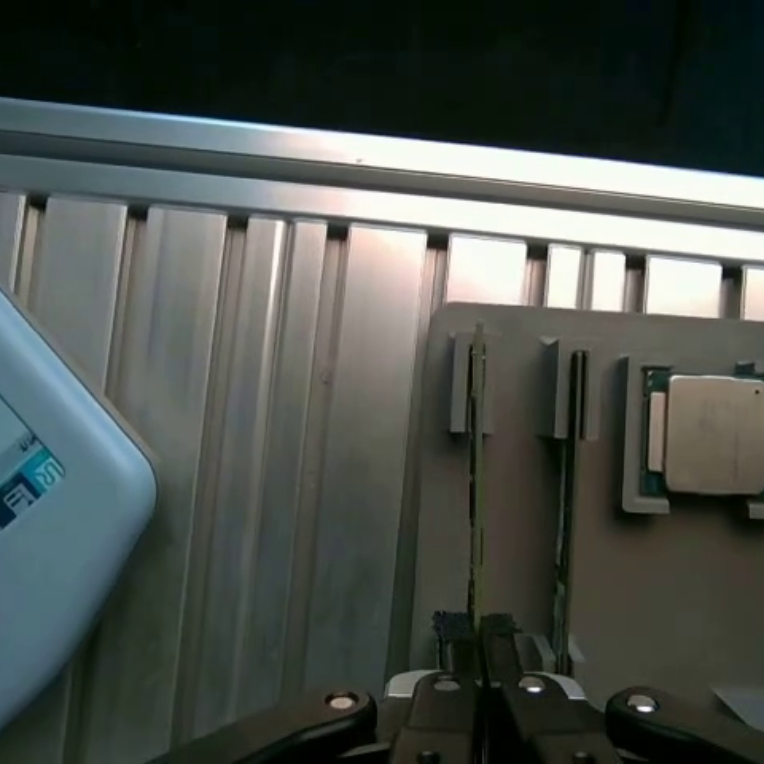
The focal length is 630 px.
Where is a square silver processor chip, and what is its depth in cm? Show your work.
Location: (718, 414)
Endpoints: (710, 376), (710, 494)
Apparent size = 494 - 376 = 118 px
True size ≈ 4.3 cm
Distance from the camera = focal length · true size / apparent size = 630 · 4.3 / 118 = 23.0 cm
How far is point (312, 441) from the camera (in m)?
0.244
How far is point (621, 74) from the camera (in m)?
1.151
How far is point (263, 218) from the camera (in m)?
0.248
